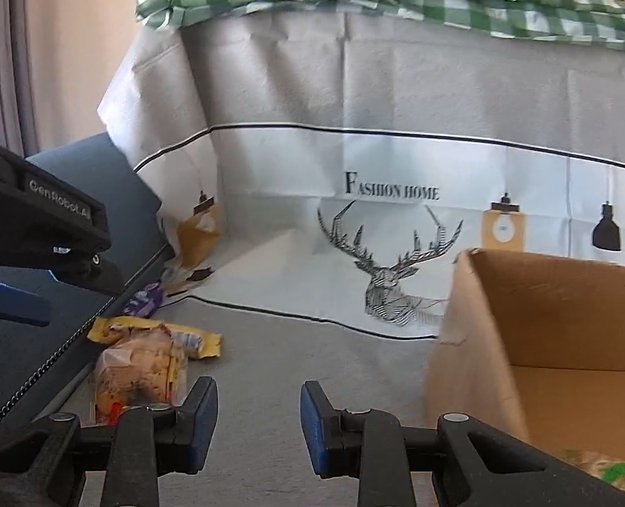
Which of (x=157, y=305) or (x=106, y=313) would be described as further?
(x=157, y=305)

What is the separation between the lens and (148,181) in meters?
0.46

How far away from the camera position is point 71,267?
17.6 cm

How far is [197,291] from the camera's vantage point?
1.546 ft

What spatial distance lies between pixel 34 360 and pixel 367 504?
322mm

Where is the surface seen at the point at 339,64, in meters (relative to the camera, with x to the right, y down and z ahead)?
(0.040, -0.252, 0.552)

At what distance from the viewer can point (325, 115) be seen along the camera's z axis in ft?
1.84

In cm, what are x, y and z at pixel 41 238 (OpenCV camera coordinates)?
(-10.1, -0.7, 14.4)

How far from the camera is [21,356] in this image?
0.27m

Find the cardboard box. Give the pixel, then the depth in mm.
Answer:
[589, 328], 325 mm

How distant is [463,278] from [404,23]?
0.41 metres

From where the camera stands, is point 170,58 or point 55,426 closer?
point 55,426

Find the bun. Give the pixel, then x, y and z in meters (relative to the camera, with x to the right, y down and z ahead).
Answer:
[139, 365], at (-0.134, 0.087, 0.318)

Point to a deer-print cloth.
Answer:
(411, 220)

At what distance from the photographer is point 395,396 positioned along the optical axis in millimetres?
351

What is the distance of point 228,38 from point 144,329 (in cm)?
40.8

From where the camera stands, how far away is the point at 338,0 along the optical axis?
52.1 centimetres

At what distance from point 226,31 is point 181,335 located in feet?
1.37

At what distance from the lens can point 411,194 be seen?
57.6cm

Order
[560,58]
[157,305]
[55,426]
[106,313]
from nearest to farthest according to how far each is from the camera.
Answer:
[55,426] < [106,313] < [157,305] < [560,58]
